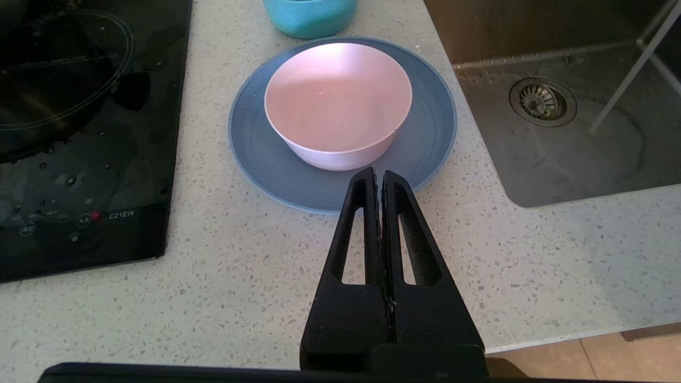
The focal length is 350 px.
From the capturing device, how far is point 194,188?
29.1 cm

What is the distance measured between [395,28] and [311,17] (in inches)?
3.55

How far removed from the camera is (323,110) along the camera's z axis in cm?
29.5

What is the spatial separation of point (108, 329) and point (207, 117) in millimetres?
193

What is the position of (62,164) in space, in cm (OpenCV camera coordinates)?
(-25.0, -2.8, 30.6)

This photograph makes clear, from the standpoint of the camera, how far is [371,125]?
11.26 inches

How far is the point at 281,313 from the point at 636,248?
260mm

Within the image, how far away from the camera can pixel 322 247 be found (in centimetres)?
26.2

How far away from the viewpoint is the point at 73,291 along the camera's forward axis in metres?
0.255

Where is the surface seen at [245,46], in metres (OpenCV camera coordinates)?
(-0.104, -0.162, 0.372)

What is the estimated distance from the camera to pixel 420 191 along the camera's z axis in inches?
10.99

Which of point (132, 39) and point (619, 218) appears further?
point (132, 39)

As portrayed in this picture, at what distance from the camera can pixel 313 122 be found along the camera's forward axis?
0.946 feet

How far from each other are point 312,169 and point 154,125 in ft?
0.539

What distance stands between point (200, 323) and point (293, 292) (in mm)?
68

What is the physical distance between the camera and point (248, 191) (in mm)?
287

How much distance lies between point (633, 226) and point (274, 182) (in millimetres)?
272

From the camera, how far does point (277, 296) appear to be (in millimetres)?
245

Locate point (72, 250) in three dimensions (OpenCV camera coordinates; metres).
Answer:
(-0.207, 0.043, 0.263)

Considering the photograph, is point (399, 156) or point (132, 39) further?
point (132, 39)

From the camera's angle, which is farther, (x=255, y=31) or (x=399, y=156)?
(x=255, y=31)
